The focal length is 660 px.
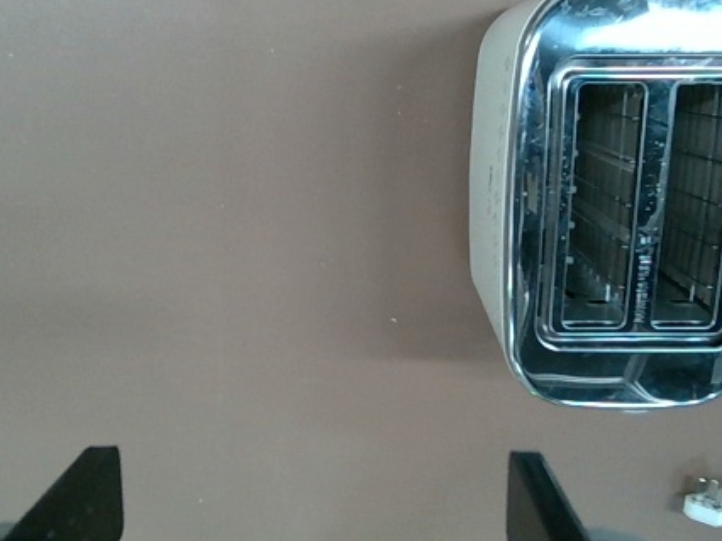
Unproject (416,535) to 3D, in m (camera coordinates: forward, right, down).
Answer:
(0.640, 0.053, 0.251)

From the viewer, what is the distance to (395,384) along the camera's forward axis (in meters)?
0.593

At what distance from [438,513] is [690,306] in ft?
1.118

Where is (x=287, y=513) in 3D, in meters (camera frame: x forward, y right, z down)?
(0.635, -0.070, 0.228)

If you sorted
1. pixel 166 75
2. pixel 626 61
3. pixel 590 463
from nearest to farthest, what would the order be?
1. pixel 626 61
2. pixel 166 75
3. pixel 590 463

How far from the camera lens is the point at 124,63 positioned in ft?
1.689

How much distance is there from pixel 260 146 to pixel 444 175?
15.3cm

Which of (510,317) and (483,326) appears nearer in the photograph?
(510,317)

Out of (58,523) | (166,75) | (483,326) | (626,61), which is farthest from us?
(483,326)

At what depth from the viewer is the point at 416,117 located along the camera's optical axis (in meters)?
0.523

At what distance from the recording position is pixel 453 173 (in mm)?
536

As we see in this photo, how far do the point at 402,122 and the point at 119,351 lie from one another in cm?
32.0

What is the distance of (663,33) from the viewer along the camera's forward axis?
12.96 inches

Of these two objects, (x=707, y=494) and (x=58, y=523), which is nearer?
(x=58, y=523)

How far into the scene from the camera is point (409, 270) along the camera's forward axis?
56.2cm

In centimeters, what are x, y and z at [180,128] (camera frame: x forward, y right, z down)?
(52.9, -14.7, -11.7)

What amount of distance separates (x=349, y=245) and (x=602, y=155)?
228 mm

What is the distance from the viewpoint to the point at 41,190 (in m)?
0.547

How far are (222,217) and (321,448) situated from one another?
23.1cm

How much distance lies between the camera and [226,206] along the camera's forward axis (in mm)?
548

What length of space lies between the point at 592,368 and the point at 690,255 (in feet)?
0.313

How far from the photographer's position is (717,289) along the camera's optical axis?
376mm

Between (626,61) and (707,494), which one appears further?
(707,494)
